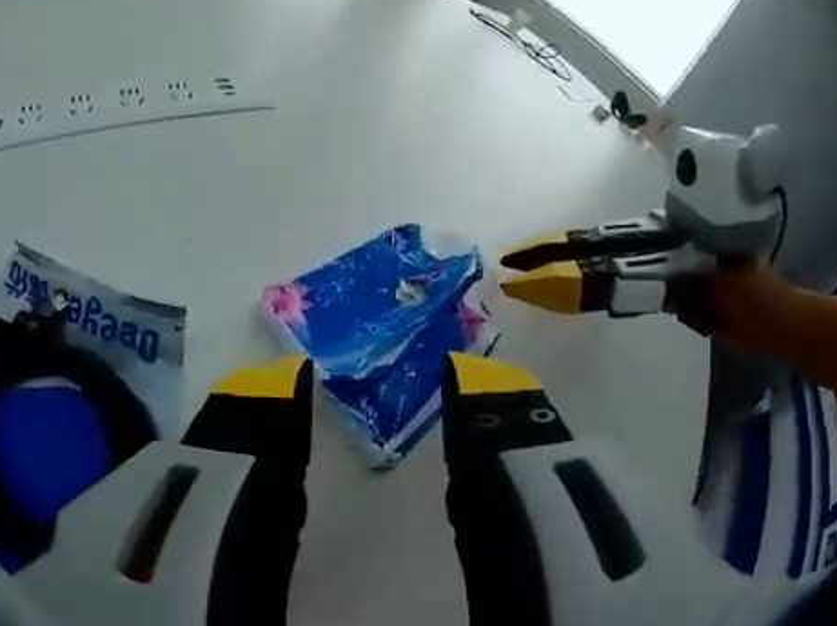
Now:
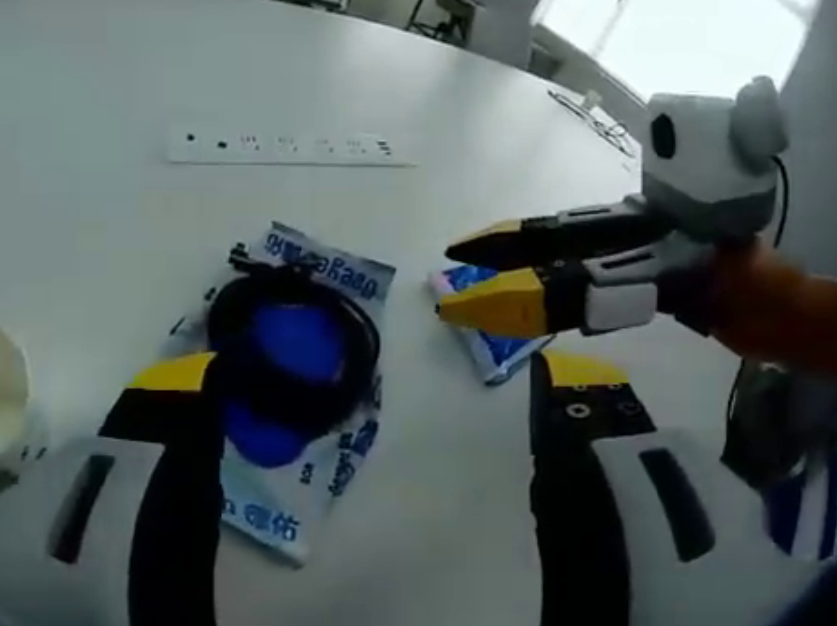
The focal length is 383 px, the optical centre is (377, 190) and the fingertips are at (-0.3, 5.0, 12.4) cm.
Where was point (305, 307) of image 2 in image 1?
[60, 383]
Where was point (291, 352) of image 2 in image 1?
[36, 463]
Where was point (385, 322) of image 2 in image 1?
[180, 389]
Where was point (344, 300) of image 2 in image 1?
[103, 370]
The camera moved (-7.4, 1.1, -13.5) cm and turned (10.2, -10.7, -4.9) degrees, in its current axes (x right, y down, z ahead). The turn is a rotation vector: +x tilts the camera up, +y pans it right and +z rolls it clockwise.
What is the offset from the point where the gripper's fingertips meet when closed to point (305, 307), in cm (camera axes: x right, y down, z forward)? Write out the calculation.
Match in image 1: (60, 383)
Lens distortion: too large to triangulate
Depth by eye: about 24.3 cm
Right of the camera: about -4.7 cm
Down from the camera: about 7.8 cm
From the fingertips = (right, down, depth) - fingertips = (-4.7, 7.8, 24.3) - (-0.3, 5.0, 12.4) = (-4.4, 2.8, 11.9) cm
Would closing now pinch that exact spot? no
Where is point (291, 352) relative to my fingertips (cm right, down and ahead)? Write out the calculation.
Match in image 1: (36, 463)
Lens distortion: too large to triangulate
Depth by eye: about 21.2 cm
Right of the camera: about -5.2 cm
Down from the camera: about 9.8 cm
From the fingertips = (right, down, depth) - fingertips = (-5.2, 9.8, 21.2) - (-0.3, 5.0, 12.4) = (-4.9, 4.8, 8.8) cm
Would closing now pinch that exact spot? no
